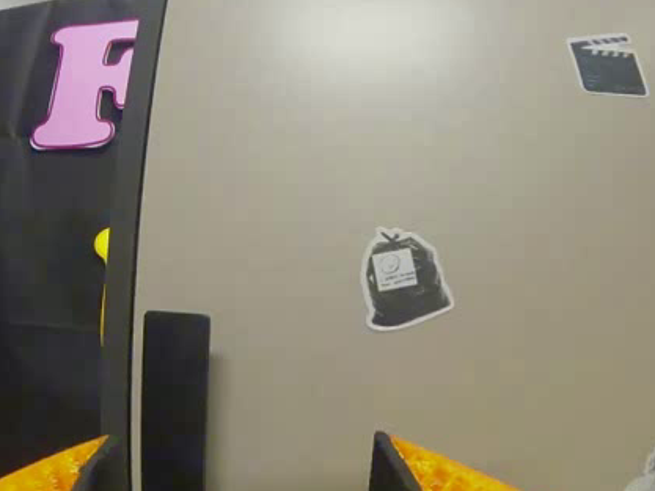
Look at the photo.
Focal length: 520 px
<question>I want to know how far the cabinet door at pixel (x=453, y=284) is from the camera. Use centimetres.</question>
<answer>23.1 centimetres.</answer>
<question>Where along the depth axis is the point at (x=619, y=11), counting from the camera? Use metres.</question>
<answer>0.242 metres.</answer>
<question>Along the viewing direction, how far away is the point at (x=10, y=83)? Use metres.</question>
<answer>0.887 metres.</answer>
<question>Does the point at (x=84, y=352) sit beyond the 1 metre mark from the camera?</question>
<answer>No.</answer>
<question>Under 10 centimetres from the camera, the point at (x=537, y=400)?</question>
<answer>No.</answer>
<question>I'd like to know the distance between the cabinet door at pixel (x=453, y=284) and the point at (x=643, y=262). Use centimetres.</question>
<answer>10.5 centimetres.</answer>
